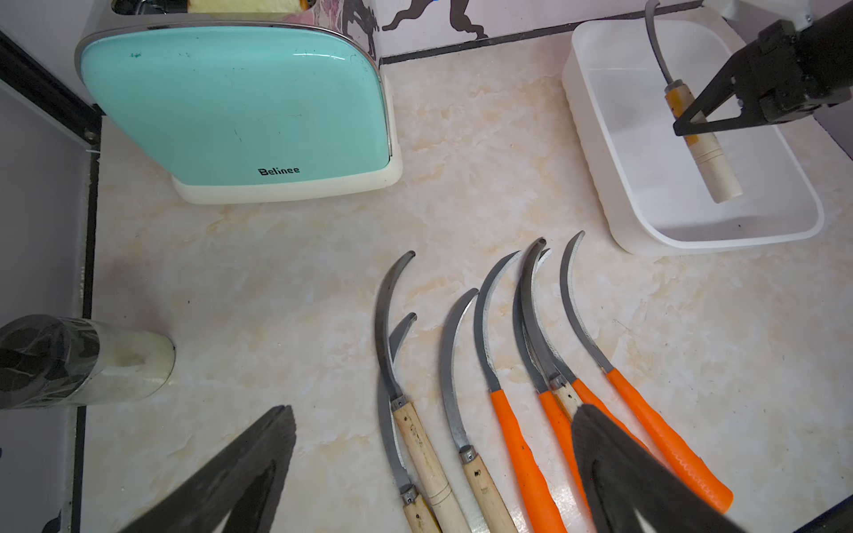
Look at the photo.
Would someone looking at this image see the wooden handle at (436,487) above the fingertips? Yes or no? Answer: No.
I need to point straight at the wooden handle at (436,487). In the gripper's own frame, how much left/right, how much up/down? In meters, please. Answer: The alignment correction needed for the wooden handle at (436,487) in the gripper's own frame is 0.007 m right and 0.216 m down.
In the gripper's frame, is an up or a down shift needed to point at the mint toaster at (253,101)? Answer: In the gripper's frame, pointing straight at the mint toaster at (253,101) requires the gripper to move up.
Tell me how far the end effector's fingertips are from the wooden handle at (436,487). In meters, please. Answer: About 0.235 m from the wooden handle at (436,487).
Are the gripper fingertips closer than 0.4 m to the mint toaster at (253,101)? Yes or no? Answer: yes
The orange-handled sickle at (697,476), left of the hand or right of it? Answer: Right, judging by the image.
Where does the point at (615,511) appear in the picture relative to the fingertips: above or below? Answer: The point at (615,511) appears below the fingertips in the picture.
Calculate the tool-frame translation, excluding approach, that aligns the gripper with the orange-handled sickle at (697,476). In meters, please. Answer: Move the gripper 0.269 m right and 0.234 m down.
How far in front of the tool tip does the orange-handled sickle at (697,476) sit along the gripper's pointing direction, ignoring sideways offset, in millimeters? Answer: It's 111 mm.
